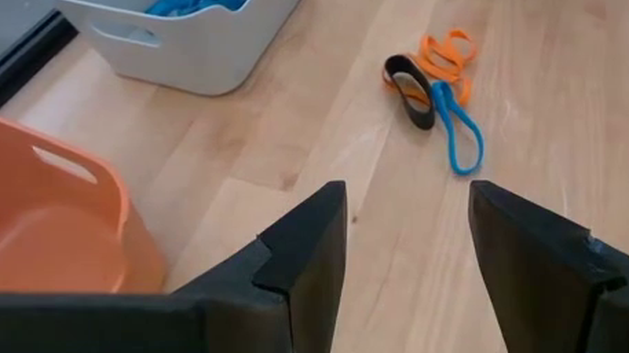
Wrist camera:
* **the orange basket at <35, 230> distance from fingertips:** 28.0 cm
